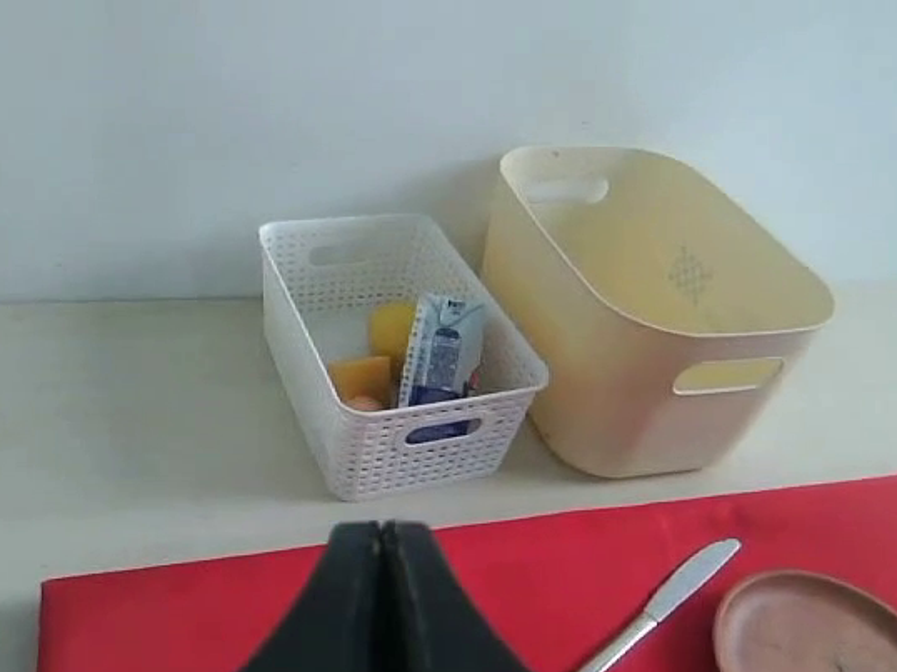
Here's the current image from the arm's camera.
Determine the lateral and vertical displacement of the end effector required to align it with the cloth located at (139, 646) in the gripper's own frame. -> Go 4.9 in left and 8.3 in down.
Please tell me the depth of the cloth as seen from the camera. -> 16.5 in, roughly.
